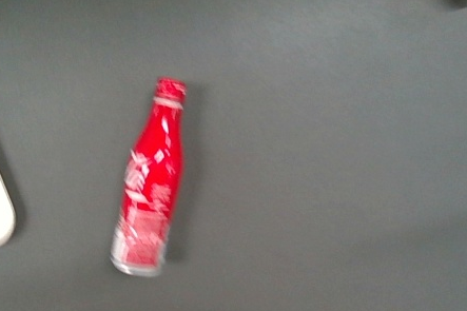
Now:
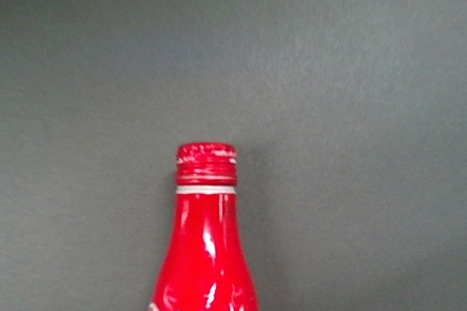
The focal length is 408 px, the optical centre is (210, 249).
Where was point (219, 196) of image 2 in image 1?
[174, 108]
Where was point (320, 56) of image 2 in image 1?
[242, 44]
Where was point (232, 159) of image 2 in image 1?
[183, 91]
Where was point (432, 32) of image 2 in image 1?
[302, 45]
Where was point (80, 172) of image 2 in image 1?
[105, 77]
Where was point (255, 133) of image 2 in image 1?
[200, 78]
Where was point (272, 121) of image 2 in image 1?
[210, 73]
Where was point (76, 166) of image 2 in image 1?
[103, 73]
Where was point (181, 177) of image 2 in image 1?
[157, 92]
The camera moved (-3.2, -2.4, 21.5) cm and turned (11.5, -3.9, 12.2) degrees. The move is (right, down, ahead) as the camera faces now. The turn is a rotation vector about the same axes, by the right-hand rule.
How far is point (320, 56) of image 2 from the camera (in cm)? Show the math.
Same point in image 1: (242, 44)
Lens distortion: small
Corrected for the turn = (242, 44) rotated by (-11.5, 3.9, -12.2) degrees = (234, 132)
Shift in x = 234 − 320 = -86 px
Pixels from centre = 234 − 210 = 24 px
Depth = (focal length × move right − pixels from centre × move ahead) ÷ shift = (408 × (-3.2) − 24 × 21.5) ÷ (-86) = (-1305.6 − 516) ÷ (-86) = -1821.6 ÷ (-86) = 21.2 cm
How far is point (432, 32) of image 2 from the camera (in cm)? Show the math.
Same point in image 1: (302, 45)
Lens distortion: small
Corrected for the turn = (302, 45) rotated by (-11.5, 3.9, -12.2) degrees = (289, 120)
Shift in x = 289 − 432 = -143 px
Pixels from centre = 289 − 210 = 79 px
Depth = (focal length × move right − pixels from centre × move ahead) ÷ shift = (408 × (-3.2) − 79 × 21.5) ÷ (-143) = (-1305.6 − 1698.5) ÷ (-143) = -3004.1 ÷ (-143) = 21.0 cm
